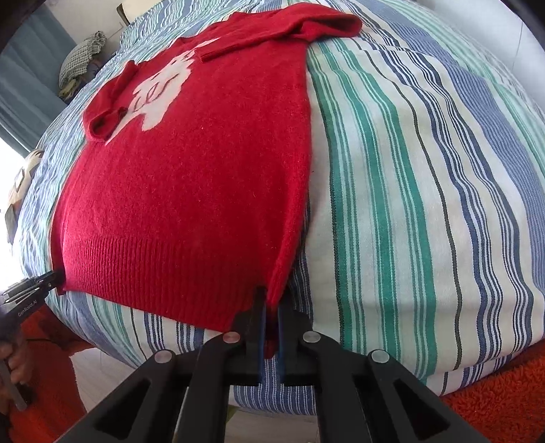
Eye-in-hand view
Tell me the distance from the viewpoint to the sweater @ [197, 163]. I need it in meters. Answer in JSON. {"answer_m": 0.128}
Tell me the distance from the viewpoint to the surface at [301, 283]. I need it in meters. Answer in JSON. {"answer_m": 0.098}
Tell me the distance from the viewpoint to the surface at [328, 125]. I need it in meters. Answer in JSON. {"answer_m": 0.122}
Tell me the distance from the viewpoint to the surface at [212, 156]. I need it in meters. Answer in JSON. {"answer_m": 0.127}
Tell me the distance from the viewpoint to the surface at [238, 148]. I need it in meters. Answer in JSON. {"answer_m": 0.124}
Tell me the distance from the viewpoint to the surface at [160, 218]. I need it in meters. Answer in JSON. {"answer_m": 0.122}
